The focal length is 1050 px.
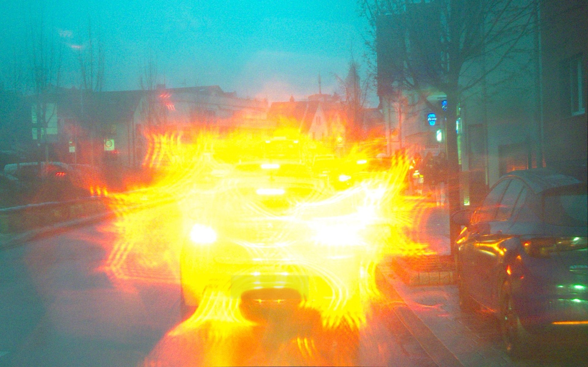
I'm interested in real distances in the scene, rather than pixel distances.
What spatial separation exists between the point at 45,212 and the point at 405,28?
13427 millimetres

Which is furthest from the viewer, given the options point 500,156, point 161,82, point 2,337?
point 161,82

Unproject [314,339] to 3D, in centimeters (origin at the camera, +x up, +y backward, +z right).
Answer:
(-141, -936, 20)

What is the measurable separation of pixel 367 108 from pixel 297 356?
3314 cm

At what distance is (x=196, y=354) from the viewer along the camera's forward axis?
30.6 feet

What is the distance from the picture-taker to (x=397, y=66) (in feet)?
47.5

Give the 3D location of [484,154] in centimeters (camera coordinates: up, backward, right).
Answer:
(81, -3383, 621)

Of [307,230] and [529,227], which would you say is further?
[307,230]

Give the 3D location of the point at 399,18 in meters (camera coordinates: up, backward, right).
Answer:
(2.03, -13.26, 1.35)

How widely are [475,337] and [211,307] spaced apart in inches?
93.9

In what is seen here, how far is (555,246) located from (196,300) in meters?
3.43

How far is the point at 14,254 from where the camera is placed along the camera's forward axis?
1874cm

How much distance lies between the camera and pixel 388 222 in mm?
21650

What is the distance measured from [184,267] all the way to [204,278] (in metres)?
0.24

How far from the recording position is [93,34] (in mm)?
35593

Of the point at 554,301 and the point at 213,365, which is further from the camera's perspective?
the point at 213,365

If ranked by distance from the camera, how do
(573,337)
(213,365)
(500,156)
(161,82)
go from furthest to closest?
(161,82)
(500,156)
(213,365)
(573,337)

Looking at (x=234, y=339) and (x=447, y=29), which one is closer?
(x=234, y=339)

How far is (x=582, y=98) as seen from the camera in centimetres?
2162

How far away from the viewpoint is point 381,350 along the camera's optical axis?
9.11 metres

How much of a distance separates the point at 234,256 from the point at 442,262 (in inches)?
192

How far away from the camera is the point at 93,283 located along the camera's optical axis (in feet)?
46.8

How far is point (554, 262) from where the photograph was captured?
7.45 m
